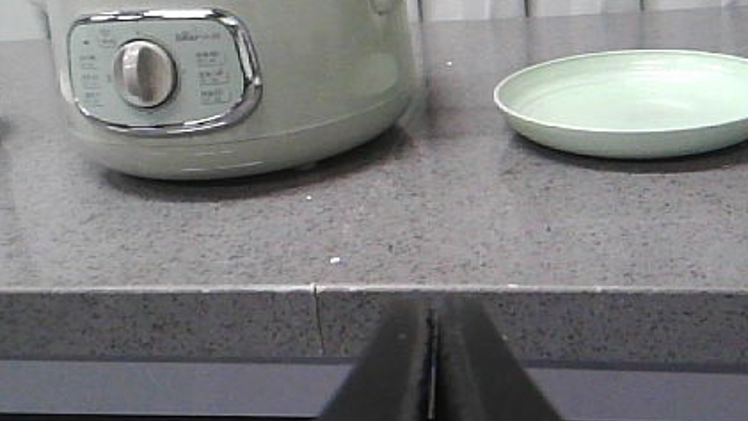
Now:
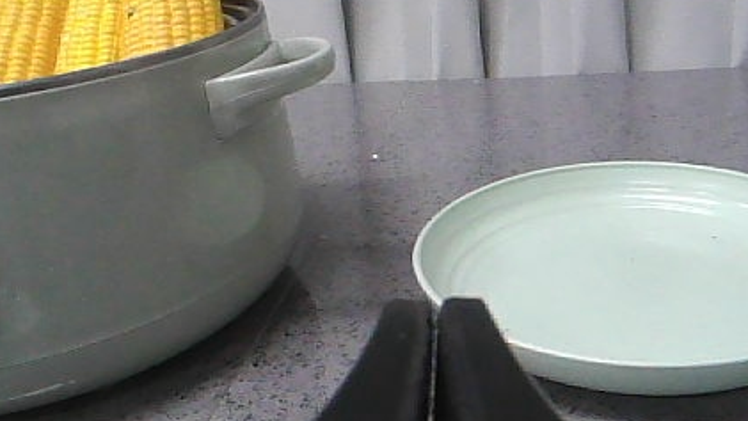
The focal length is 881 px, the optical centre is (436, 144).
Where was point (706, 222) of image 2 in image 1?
[687, 85]
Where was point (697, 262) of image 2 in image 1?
[679, 105]
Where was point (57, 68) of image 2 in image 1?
out of view
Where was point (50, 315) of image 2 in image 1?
[289, 107]
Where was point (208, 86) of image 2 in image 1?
out of view
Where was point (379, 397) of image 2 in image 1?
on the gripper
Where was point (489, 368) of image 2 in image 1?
on the gripper
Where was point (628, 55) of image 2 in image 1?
out of view
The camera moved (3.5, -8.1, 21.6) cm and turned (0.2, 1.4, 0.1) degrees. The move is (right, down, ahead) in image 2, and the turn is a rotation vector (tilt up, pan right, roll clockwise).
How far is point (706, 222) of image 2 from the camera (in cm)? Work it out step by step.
Same point in image 1: (687, 85)
Lens distortion: small
With the camera's turn undone = (687, 85) rotated by (-0.2, -1.4, -0.1) degrees = (664, 88)
Parallax in y = 88 - 222 = -134 px
Pixels from centre = 88 - 144 = -56 px
Depth = (focal length × move down - pixels from centre × move ahead) / parallax = (881 × (-8.1) - (-56) × 21.6) / (-134) = (-7136.1 - (-1209.6)) / (-134) = -5926.5 / (-134) = 44.2 cm
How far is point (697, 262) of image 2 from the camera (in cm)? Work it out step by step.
Same point in image 1: (679, 105)
Lens distortion: small
With the camera's turn undone = (679, 105) rotated by (-0.2, -1.4, -0.1) degrees = (656, 108)
Parallax in y = 108 - 262 = -154 px
Pixels from centre = 108 - 144 = -36 px
Depth = (focal length × move down - pixels from centre × move ahead) / parallax = (881 × (-8.1) - (-36) × 21.6) / (-154) = (-7136.1 - (-777.6)) / (-154) = -6358.5 / (-154) = 41.3 cm
